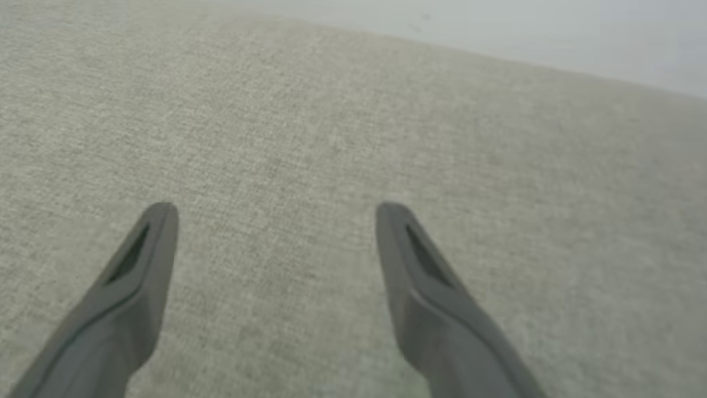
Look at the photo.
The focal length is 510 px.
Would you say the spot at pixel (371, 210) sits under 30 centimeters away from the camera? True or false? True.
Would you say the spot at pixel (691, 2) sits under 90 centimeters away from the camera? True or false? True.
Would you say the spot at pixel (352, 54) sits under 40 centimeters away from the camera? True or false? True.
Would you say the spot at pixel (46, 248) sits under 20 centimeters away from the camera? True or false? True.
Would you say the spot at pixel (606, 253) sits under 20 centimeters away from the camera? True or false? True.
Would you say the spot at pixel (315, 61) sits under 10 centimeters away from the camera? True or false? False.
